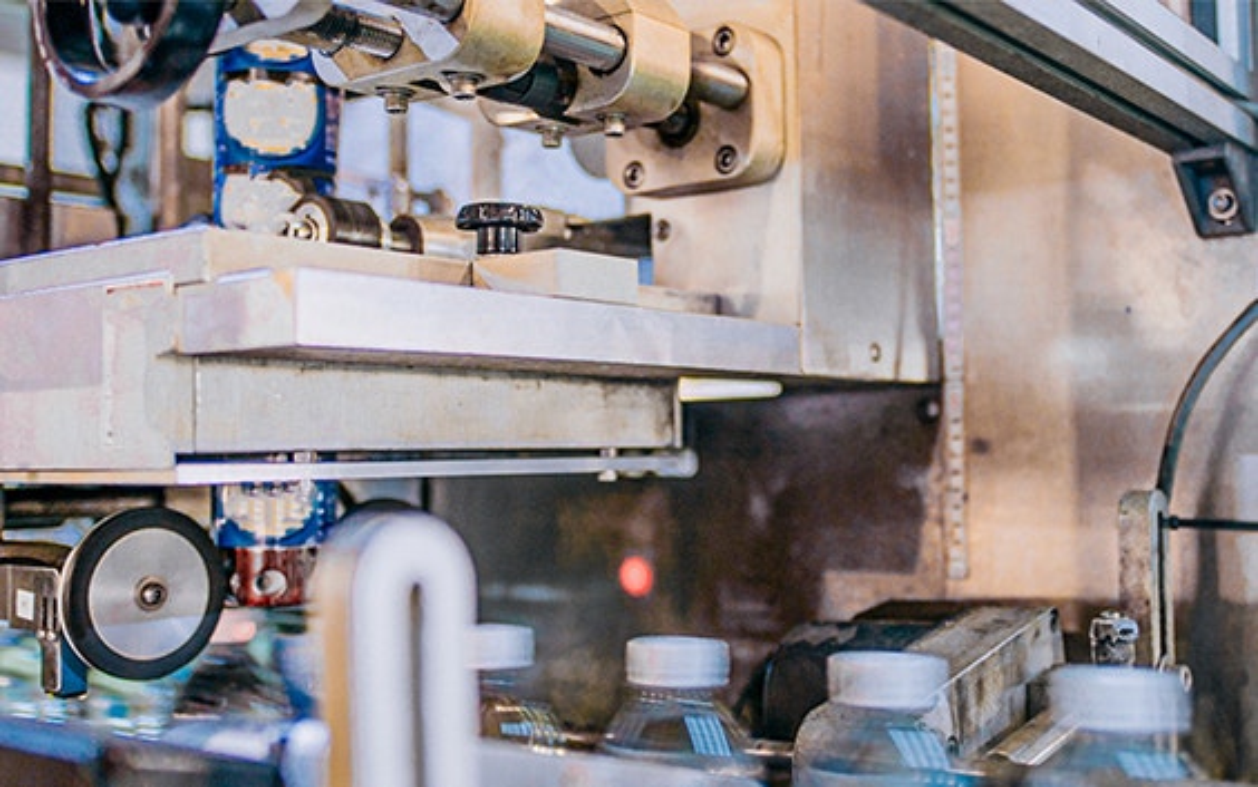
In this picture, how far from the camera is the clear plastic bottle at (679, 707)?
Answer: The depth is 778 millimeters.
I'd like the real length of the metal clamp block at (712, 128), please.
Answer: Roughly 80 millimeters at its longest.
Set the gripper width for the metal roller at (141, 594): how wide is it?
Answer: Just about 62 millimeters.
